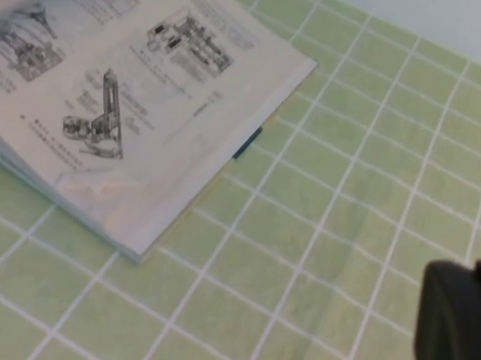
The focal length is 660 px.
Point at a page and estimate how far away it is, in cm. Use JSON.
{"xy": [130, 79], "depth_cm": 46.9}
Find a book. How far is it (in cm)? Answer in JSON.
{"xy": [90, 55], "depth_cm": 46.2}
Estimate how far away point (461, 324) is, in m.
0.093
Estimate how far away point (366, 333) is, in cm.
39.3
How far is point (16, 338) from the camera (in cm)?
34.0
